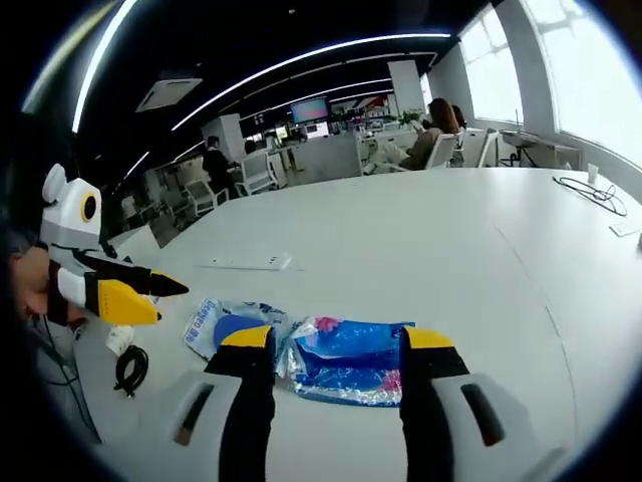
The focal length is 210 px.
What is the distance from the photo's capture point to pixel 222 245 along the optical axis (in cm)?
60.8

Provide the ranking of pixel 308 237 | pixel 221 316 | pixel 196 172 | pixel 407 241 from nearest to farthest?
pixel 221 316 < pixel 407 241 < pixel 308 237 < pixel 196 172

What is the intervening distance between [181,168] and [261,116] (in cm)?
310.2

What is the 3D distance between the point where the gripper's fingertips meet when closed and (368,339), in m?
0.124

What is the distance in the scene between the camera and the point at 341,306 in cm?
30.5

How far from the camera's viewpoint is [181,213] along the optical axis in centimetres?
389.4

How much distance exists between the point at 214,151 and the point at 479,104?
15.555 ft

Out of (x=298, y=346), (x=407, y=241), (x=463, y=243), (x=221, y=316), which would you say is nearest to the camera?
(x=298, y=346)

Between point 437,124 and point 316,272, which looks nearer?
point 316,272

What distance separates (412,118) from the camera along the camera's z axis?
2.871 metres

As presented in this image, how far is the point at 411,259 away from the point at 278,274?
260mm

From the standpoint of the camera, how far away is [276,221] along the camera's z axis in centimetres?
67.5

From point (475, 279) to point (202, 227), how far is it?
1.021 meters

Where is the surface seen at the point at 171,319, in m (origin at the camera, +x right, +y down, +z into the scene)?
(-0.351, 0.187, 0.336)

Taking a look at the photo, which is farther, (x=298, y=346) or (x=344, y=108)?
(x=344, y=108)

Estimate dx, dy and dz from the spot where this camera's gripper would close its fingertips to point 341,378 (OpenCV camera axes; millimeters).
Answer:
(0, 102, 66)

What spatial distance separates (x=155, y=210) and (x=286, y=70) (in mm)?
4715

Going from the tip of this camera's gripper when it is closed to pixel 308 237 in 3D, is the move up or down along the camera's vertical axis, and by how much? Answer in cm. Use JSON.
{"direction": "up", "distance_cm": 4.8}

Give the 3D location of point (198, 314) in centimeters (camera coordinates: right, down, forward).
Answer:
(-23.9, 14.4, 30.5)

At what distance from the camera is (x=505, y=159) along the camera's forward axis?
187.2cm

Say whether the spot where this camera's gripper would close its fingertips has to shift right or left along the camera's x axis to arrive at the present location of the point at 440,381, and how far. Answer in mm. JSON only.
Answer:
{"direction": "right", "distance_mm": 27}

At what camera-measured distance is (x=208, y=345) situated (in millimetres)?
263

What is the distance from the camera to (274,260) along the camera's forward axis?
464 mm

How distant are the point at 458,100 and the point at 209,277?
520.7 cm

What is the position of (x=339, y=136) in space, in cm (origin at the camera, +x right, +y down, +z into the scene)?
(6.4, -75.7, 150.4)

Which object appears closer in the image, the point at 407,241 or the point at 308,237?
the point at 407,241

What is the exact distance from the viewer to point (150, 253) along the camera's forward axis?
158.4cm
